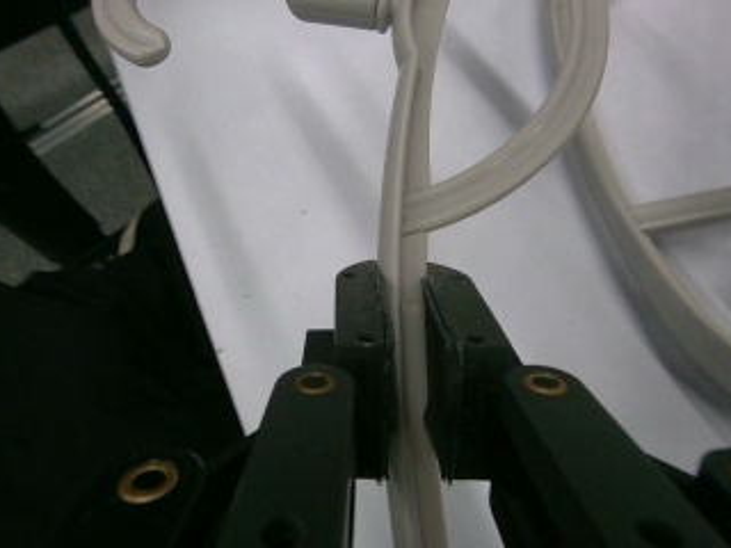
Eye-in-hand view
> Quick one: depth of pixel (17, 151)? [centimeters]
Roughly 40.0 centimeters from the viewpoint.
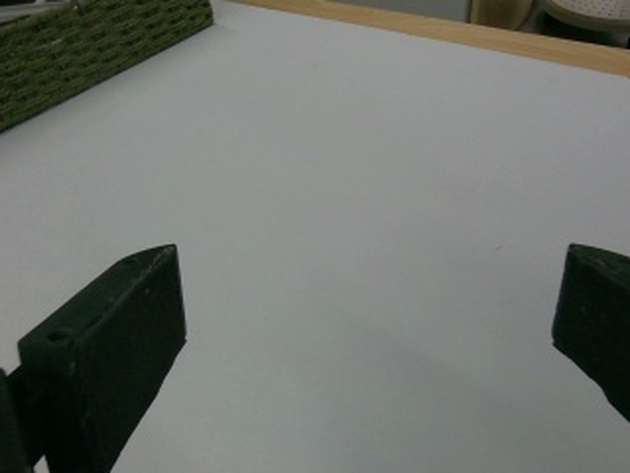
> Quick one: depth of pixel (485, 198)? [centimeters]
Roughly 26.1 centimeters from the viewpoint.
